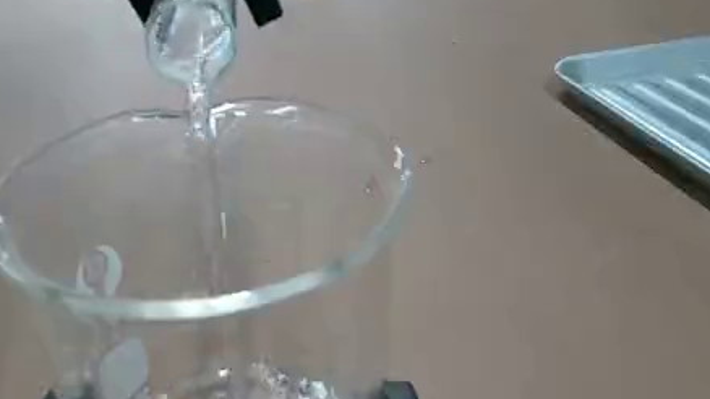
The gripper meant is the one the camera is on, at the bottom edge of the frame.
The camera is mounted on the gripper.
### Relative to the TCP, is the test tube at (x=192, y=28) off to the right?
No

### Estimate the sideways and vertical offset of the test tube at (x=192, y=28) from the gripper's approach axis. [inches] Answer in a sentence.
Shift 0.6 inches to the left and 3.7 inches up.

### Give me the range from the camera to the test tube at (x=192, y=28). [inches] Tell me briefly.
Depth: 6.9 inches.

